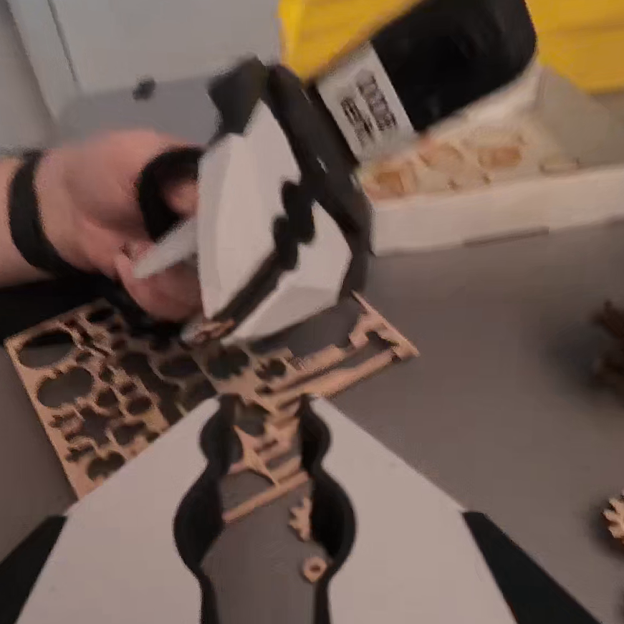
Prompt: What is the depth value of the spot at pixel 315,410?
A: 0.40 metres
B: 0.22 metres
C: 0.12 metres
D: 0.07 metres
Response: C

Prompt: Camera distance of the spot at pixel 59,286?
A: 0.76 metres
B: 0.37 metres
C: 1.53 metres
Response: B

Prompt: Which lies at the greater depth: the spot at pixel 539,504 or the spot at pixel 48,450?
A: the spot at pixel 48,450
B: the spot at pixel 539,504
Response: A

Prompt: Is the spot at pixel 67,321 farther from the camera than the spot at pixel 574,466, or is it the other way around?
A: the spot at pixel 67,321
B: the spot at pixel 574,466
Response: A

Prompt: How far is the spot at pixel 574,466 to the spot at pixel 48,450?
A: 0.06 metres
B: 0.25 metres
C: 0.10 metres
D: 0.16 metres
Response: B

Prompt: In this picture, how far from the camera is the spot at pixel 151,23?
A: 2.73 metres
B: 5.86 metres
Response: A

Prompt: Estimate how far the spot at pixel 315,410 lies from the spot at pixel 59,286 in the physical scene.
A: 0.15 metres
B: 0.30 metres
C: 0.07 metres
Response: B

